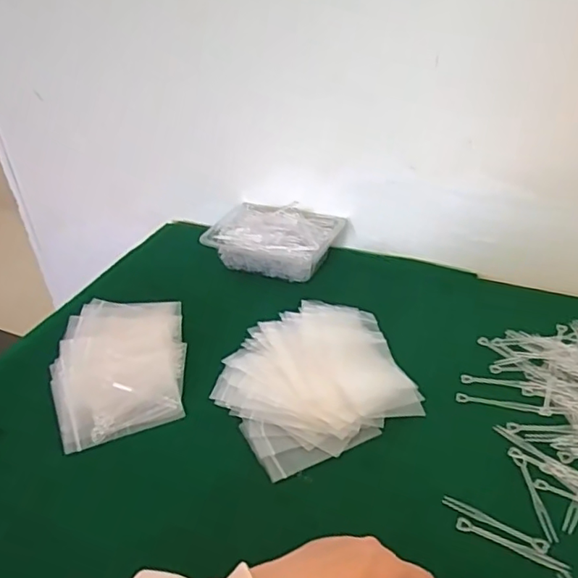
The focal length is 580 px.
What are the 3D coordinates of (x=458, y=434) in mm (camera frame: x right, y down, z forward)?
(165, 141, 559)

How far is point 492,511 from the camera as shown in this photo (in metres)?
0.491

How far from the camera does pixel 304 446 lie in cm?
55.5

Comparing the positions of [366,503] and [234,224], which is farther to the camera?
[234,224]

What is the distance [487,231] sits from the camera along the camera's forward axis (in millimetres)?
738

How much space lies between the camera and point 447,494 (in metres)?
0.506

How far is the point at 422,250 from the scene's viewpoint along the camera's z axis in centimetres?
78.1

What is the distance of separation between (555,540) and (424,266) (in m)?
0.409

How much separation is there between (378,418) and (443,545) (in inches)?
5.28

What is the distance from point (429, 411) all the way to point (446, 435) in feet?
0.105

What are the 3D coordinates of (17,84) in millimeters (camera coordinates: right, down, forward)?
(-433, -325, 917)

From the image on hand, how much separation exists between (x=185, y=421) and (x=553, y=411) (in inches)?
14.48

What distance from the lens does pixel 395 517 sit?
19.53 inches

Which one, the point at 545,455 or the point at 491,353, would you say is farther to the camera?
the point at 491,353

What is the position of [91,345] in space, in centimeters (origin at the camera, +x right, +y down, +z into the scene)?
(-21.8, 6.3, 63.8)

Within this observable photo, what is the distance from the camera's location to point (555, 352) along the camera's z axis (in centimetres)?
62.3

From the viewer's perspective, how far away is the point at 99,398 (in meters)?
0.598

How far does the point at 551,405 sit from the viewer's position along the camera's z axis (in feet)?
1.878

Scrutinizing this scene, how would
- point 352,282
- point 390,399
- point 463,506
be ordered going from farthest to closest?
point 352,282 → point 390,399 → point 463,506

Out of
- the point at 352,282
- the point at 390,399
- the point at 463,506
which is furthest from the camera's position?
the point at 352,282

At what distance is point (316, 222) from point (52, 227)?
1.818 feet

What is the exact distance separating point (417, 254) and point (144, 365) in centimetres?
39.0
